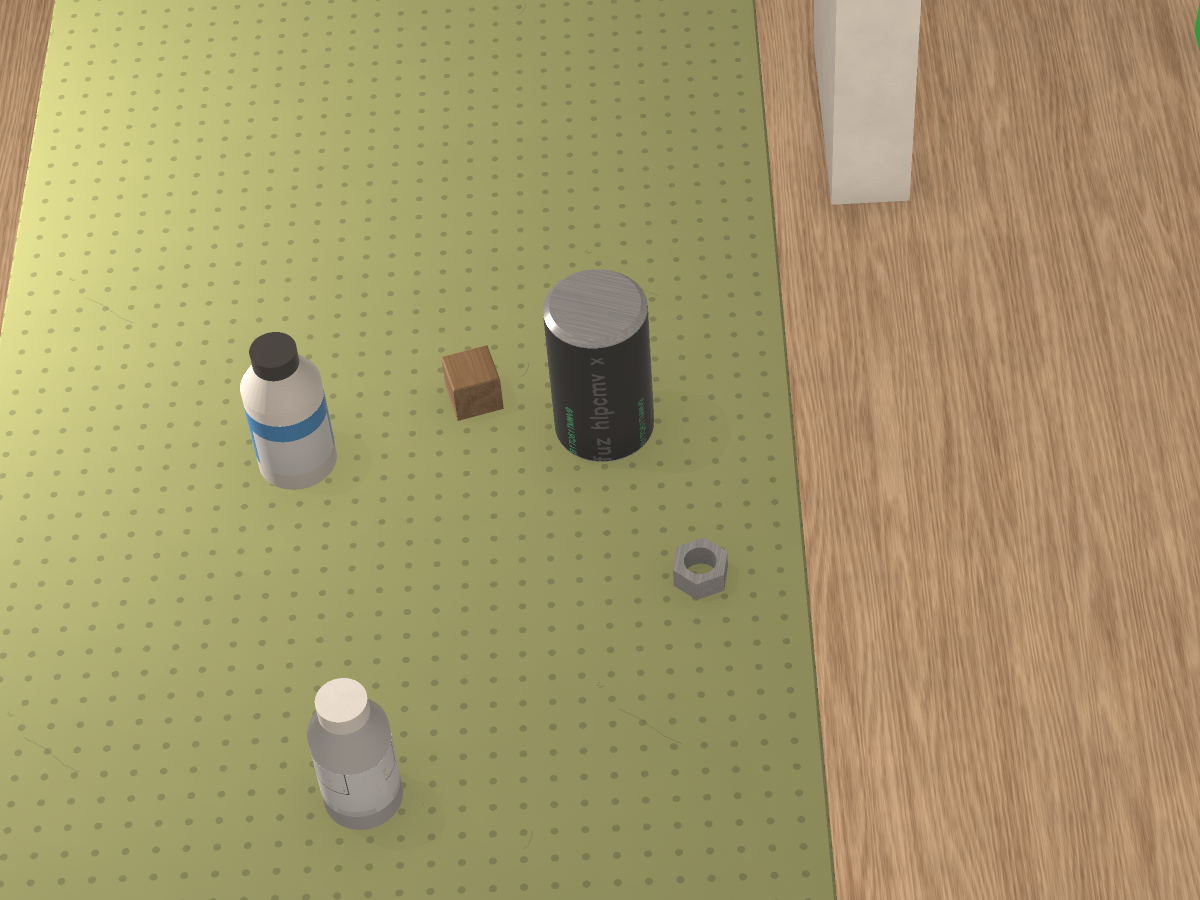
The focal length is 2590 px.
**How far is the nut near (700, 556) from me, looking through this camera?**
Close to 164 centimeters.

**Which is the more faraway one, the point at (322, 280) or the point at (856, 829)?**
The point at (856, 829) is farther.

**Estimate the real-world distance between the bottle near (287, 414) and the block near (472, 382).**
Straight line: 13 centimeters.

**Say how far the point at (905, 19) is from the nut near (700, 556).**
Roughly 111 centimeters in a straight line.

**Can you tell how far the block near (472, 382) is from the camera?**
170 centimeters.

**Depth estimate for the point at (502, 614), please.**
The point at (502, 614) sits about 163 centimeters away.

